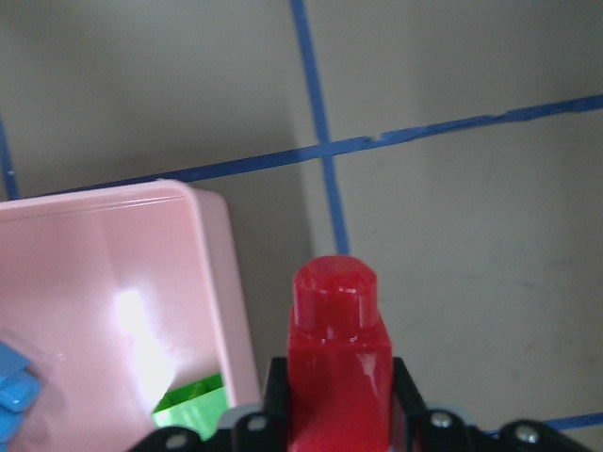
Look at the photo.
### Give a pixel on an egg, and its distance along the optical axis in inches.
There isn't an egg in this view.

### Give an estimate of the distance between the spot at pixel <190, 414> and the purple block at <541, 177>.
I don't see the purple block anywhere in the frame.

